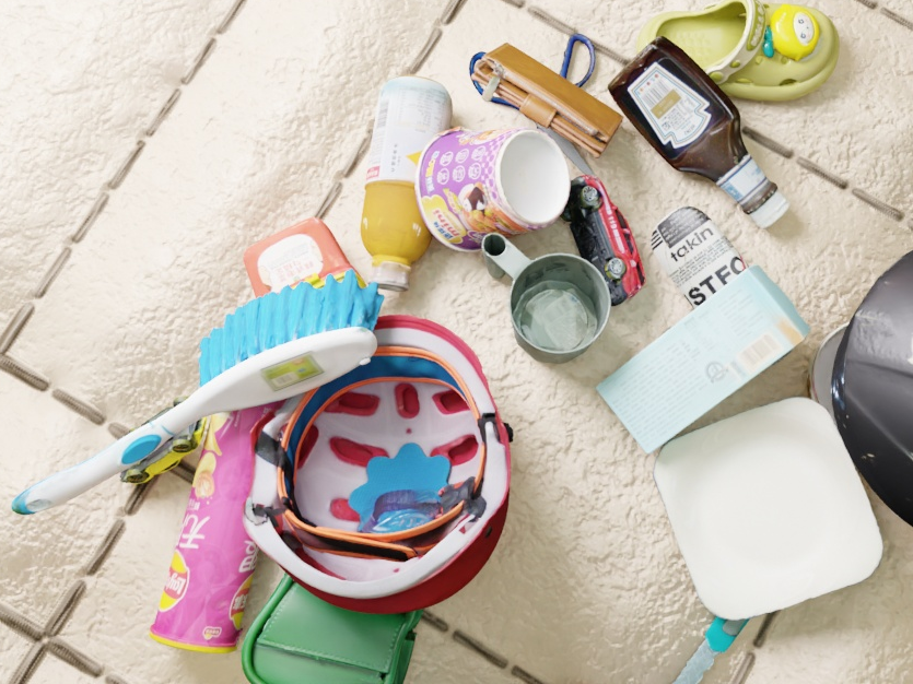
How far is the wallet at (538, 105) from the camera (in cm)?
88.2
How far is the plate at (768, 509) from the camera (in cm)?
85.9
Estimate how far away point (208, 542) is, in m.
0.803
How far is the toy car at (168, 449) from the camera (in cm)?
85.0
